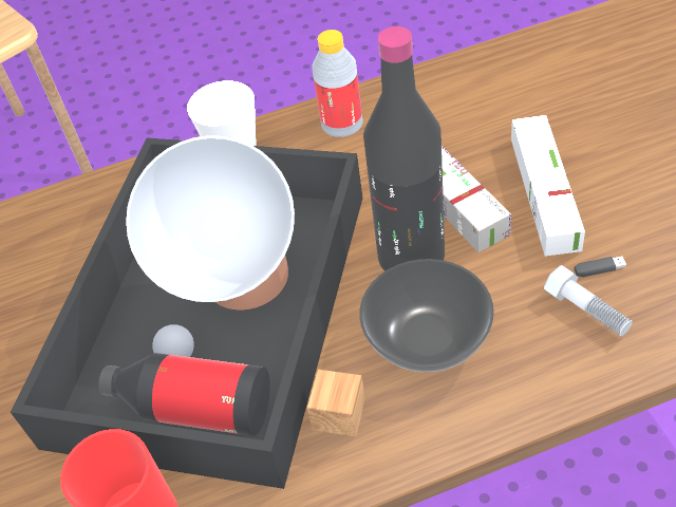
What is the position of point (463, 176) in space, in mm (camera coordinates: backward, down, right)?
(-1052, -88, 144)

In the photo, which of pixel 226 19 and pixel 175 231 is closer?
pixel 175 231

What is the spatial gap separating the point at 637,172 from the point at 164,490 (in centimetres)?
64.9

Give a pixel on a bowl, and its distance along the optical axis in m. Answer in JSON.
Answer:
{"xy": [210, 219], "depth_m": 0.995}

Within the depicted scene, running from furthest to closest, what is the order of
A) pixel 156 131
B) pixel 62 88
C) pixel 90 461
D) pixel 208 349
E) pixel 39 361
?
pixel 62 88 > pixel 156 131 > pixel 208 349 > pixel 39 361 > pixel 90 461

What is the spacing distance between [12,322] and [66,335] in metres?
0.133

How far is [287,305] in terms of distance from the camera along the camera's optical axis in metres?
1.005

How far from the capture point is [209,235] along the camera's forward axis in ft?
3.254

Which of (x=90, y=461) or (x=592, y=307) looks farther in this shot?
(x=592, y=307)

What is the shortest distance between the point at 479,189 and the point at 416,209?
140mm

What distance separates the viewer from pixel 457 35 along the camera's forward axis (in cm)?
258.2

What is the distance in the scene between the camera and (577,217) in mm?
999

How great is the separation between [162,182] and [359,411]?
1.052ft

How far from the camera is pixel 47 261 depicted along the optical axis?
3.578 feet

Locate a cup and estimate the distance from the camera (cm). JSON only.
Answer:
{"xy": [223, 110], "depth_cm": 116.7}

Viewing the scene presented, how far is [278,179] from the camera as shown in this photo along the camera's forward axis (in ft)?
3.123

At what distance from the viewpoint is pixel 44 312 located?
104.1cm

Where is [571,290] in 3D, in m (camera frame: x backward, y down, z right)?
(-0.951, 0.039, 0.243)

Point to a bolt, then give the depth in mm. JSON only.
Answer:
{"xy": [585, 300], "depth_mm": 941}

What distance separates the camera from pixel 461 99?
119.4 centimetres

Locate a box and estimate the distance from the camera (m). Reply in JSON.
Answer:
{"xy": [547, 186], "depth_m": 1.033}
